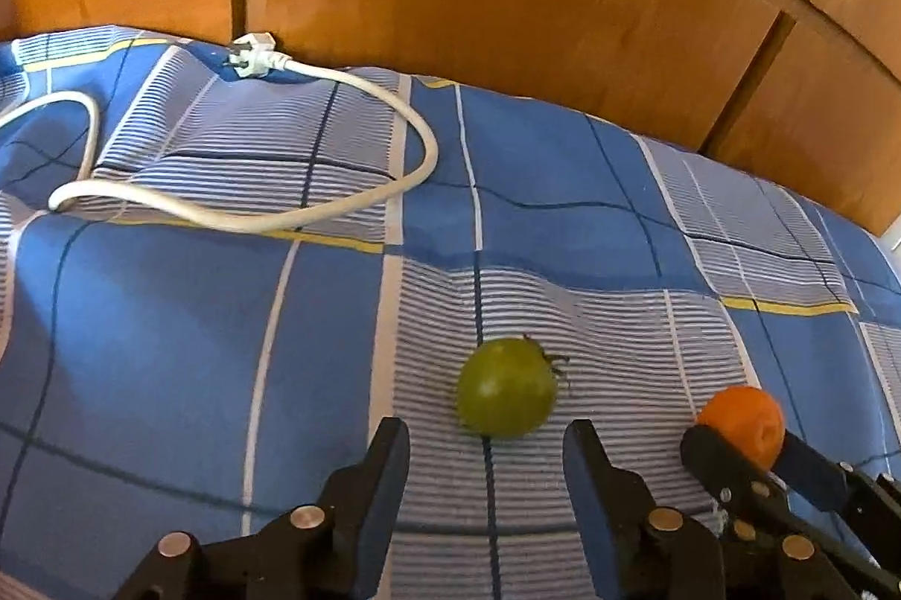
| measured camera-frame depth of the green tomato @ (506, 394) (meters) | 0.138 |
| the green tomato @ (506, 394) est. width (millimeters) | 32 |
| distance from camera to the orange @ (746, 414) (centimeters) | 15.0 |
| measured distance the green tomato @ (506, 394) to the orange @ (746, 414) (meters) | 0.094 |
